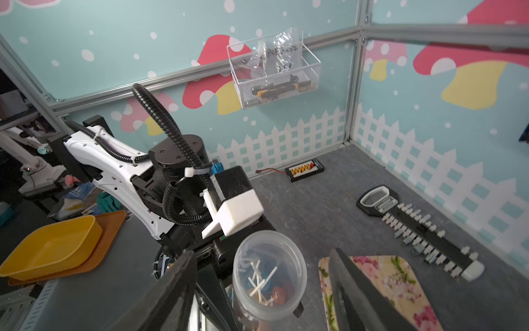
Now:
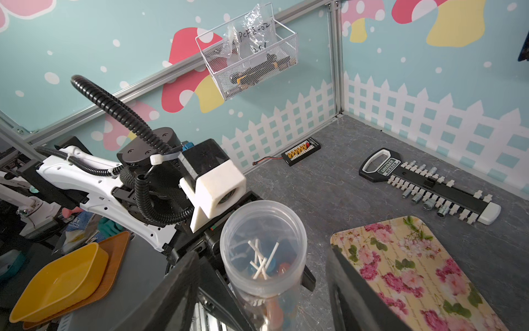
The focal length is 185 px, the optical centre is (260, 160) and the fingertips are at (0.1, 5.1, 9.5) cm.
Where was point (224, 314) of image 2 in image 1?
[218, 316]
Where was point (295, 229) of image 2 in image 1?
[298, 265]
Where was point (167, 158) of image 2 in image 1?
[198, 172]
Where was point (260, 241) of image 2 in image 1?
[260, 262]
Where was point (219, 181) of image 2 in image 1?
[242, 208]
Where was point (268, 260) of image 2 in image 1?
[265, 281]
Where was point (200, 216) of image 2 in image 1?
[215, 228]
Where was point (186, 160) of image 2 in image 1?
[217, 182]
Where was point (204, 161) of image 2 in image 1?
[231, 187]
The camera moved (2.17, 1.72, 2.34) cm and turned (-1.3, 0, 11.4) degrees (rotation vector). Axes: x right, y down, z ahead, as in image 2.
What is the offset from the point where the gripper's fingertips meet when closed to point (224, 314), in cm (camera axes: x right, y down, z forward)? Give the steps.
Match in image 1: (218, 316)
Lens distortion: small, but non-square pixels can throw off triangulation
Depth by eye ≈ 14.5 cm
Right of the camera ≈ -2.8 cm
Down from the camera ≈ 11.2 cm
Offset = (right, down, depth) - fingertips = (-2.8, 11.2, 14.5) - (0.1, 5.1, 9.5) = (-2.9, 6.1, 5.0) cm
Would the fingertips close on that exact spot? no
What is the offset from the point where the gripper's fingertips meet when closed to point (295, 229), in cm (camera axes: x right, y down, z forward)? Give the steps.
Match in image 1: (298, 265)
Lens distortion: small
With the camera's turn undone = (298, 265) rotated by (1.3, 0, -11.4) degrees = (317, 250)
Disparity in x = 317 - 295 = 22 px
Pixels from centre = 317 - 260 = 57 px
Depth = (focal length · move right - pixels from centre · move ahead) / disparity = (185 · 2.17 - 57 · 2.34) / 22 = (401.45 - 133.38) / 22 = 268.07 / 22 = 12.2 cm
Right of the camera ≈ 2.3 cm
Down from the camera ≈ 4.2 cm
Offset = (right, down, depth) - fingertips = (2.3, 4.2, 12.2) - (0.1, 5.1, 9.5) = (2.2, -0.9, 2.7) cm
Would the fingertips close on that exact spot? no
